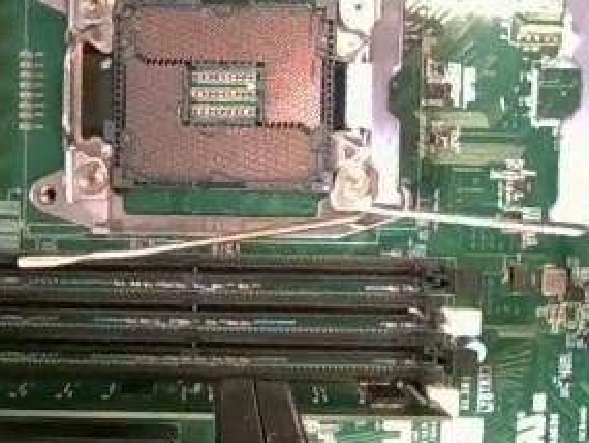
Please report the distance between the lens and the surface at (280,365). Reply in plain English. The surface at (280,365) sits about 0.224 metres away.
Estimate how far from the lens the surface at (125,69) is. Reply in plain English. Looks like 0.212 metres.
How far into the scene is the surface at (284,112), counting from the camera? Reply in plain English. The camera is 0.219 metres from the surface at (284,112).
